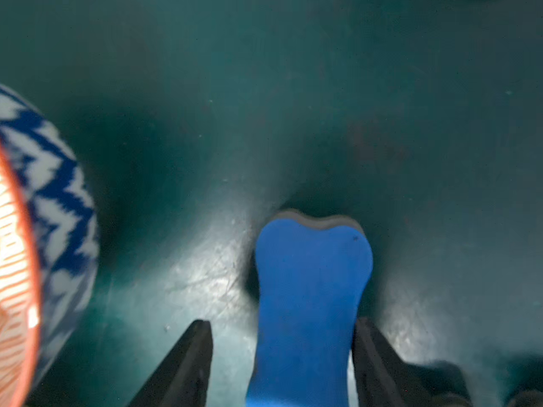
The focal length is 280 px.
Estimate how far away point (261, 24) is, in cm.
10.9
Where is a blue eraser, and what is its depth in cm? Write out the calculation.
Position in the image: (312, 255)
Opposite edges: (258, 320), (353, 329)
Apparent size = √((353 − 258)² + (329 − 320)²) = 95 px
True size ≈ 3.0 cm
Depth = focal length × true size / apparent size = 280 × 3.0 / 95 = 8.8 cm
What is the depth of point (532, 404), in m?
0.100
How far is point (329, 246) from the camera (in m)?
0.093
